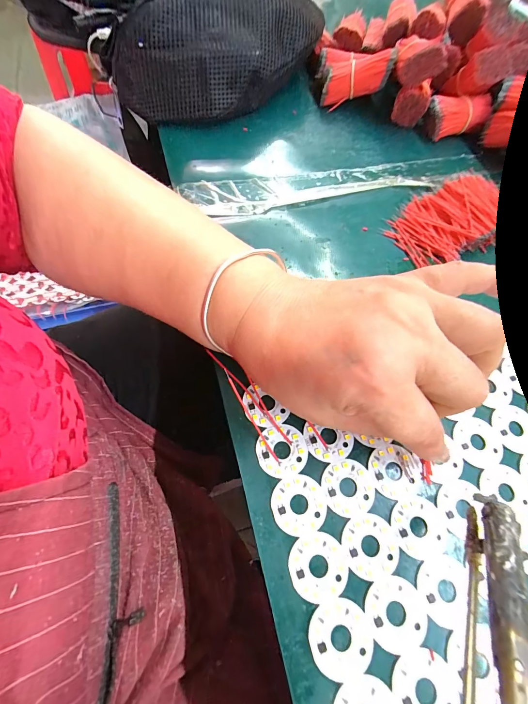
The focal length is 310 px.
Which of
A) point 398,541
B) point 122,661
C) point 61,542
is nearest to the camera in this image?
point 61,542

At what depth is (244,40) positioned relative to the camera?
30.3 cm

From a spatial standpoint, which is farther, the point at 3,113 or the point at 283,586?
the point at 3,113

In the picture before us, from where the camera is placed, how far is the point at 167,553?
245 mm

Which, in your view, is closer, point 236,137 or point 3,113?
point 3,113

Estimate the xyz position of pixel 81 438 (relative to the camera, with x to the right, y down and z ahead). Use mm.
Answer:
(-106, 50, 180)

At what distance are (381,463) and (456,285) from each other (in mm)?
111

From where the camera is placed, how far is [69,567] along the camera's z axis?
0.470 ft

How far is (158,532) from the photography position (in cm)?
25.1

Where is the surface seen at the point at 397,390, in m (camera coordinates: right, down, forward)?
(0.056, 0.016, 0.130)

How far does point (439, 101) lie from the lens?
33.1cm

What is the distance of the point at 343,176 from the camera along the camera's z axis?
310 millimetres

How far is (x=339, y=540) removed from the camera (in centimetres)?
17.0

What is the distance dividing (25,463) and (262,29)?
0.418 m

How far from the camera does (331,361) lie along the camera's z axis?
0.135 m

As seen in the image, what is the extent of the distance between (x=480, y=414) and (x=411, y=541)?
9.8cm

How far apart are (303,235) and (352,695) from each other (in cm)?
29.1

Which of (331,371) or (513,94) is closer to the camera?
(331,371)

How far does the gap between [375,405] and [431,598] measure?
0.116 m

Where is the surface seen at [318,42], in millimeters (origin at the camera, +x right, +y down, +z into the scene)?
(62, -354, 354)

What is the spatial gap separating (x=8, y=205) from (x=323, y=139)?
0.299 meters

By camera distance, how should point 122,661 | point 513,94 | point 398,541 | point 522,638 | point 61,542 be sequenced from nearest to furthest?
point 522,638, point 61,542, point 398,541, point 122,661, point 513,94

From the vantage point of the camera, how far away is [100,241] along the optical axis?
188 mm
